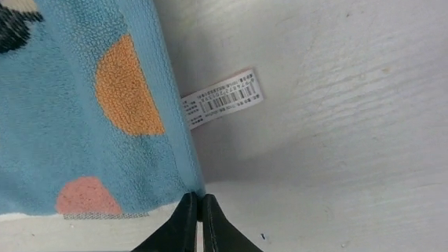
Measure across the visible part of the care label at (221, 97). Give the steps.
Physical size ≈ 1.5 cm
Opposite edges: (216, 84), (228, 114)
Size in pixels = sqrt((228 - 216)^2 + (114 - 84)^2) = 32 px
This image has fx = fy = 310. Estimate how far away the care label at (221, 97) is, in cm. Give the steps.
Distance = focal length * physical size / size in pixels = 310 * 1.5 / 32 = 14.5 cm
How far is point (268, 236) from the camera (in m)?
0.17
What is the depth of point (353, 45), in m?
0.12
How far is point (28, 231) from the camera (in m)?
0.21
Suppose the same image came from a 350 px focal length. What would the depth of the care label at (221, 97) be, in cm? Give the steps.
Distance = focal length * physical size / size in pixels = 350 * 1.5 / 32 = 16.4 cm
